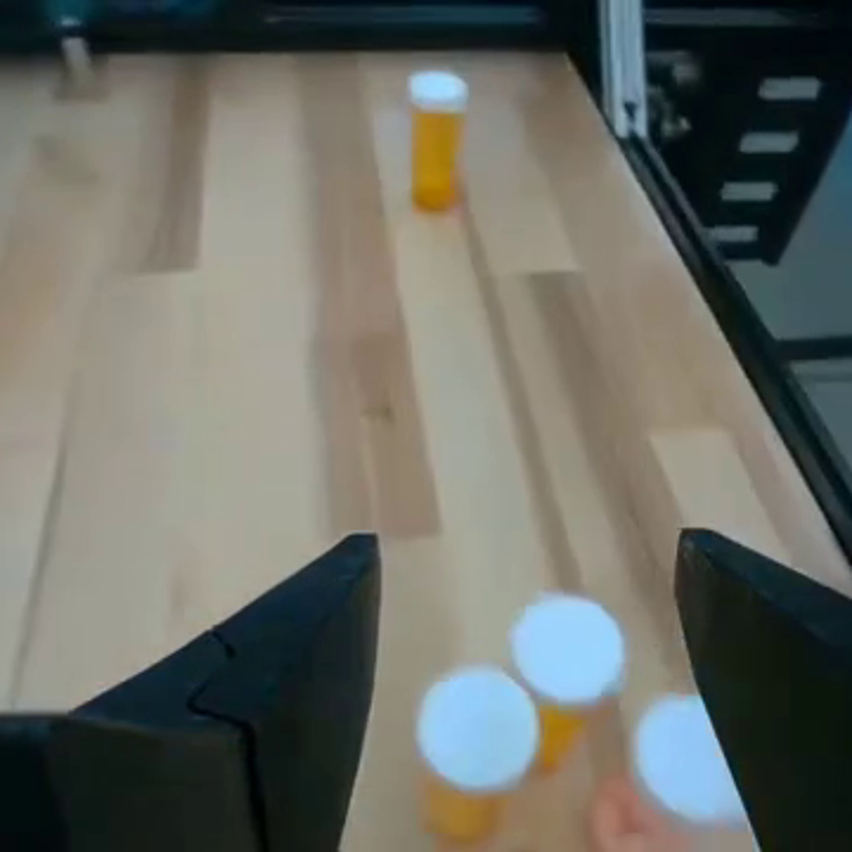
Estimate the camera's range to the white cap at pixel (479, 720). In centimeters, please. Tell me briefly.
Close to 16.6 cm.

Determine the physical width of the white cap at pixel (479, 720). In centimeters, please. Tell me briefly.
2.6 cm, roughly.

